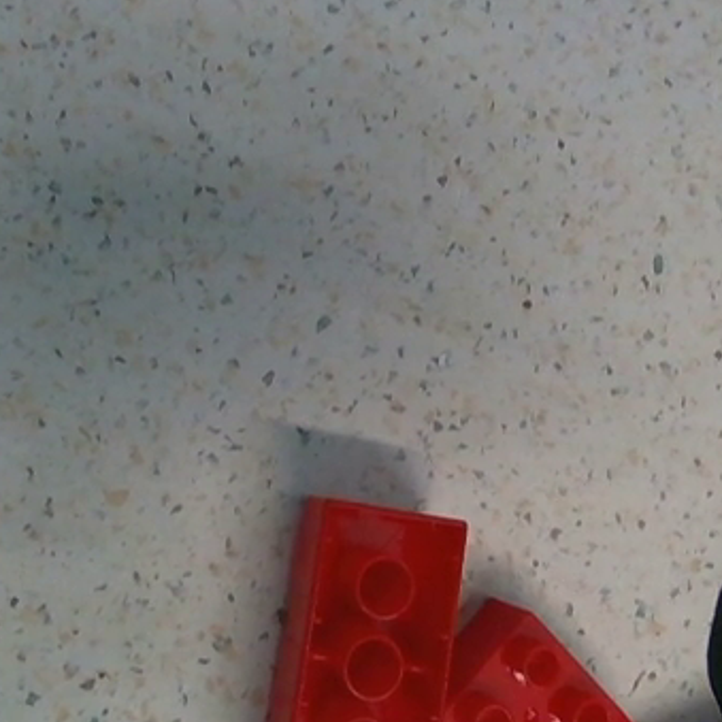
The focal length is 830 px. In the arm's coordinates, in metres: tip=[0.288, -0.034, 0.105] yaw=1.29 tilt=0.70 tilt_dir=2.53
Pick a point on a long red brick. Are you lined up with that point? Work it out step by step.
Long red brick: at (371, 667)
Going straight down, the gripper lands at: (211, 552)
Gap right in the image ≈ 0.030 m
Gap up in the image ≈ -0.021 m
Image right, in the arm's axes = (cos(yaw), sin(yaw)) = (cos(1.29), sin(1.29)) = (0.277, 0.961)
Image up, in the arm's axes = (-sin(yaw), cos(yaw)) = (-0.961, 0.277)
Move = gap right × image right + gap up × image up = 0.030 × (0.277, 0.961) + (-0.021) × (-0.961, 0.277) = (0.028, 0.023) m
Goal = tip + move = (0.288, -0.034) + (0.028, 0.023) = (0.316, -0.011) m
Distance to move = √(0.028² + 0.023²) = 0.036 m
Lined up (within 0.02 m)? 0.036 ≥ 0.02, so no
